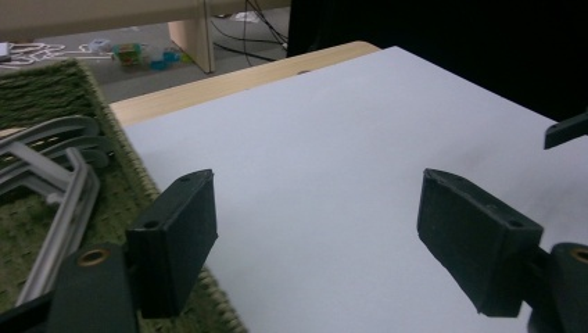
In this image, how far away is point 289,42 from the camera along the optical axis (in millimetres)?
1556

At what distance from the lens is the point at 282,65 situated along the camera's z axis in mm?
594

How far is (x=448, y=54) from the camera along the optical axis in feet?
3.485

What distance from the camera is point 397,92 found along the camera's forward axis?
53.0 cm

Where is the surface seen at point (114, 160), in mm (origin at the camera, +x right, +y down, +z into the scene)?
(-199, -7, 331)

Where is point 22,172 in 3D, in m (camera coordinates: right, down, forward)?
(-0.240, 0.005, 0.265)

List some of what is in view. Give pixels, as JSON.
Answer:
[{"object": "hangers", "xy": [68, 208]}]

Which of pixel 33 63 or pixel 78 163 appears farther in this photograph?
pixel 33 63

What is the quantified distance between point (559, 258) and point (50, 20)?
5.691ft

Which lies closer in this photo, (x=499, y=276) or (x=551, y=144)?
(x=499, y=276)

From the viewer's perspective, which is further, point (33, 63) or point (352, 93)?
point (33, 63)

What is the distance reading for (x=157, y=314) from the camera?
7.1cm

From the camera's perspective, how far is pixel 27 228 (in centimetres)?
26.8

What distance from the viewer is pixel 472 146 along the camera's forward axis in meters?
0.439

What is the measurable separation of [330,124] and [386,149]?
8.8 cm

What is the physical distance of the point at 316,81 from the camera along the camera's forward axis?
532 mm

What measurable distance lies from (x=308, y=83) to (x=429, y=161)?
0.238 m

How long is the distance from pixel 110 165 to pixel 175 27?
6.129 feet
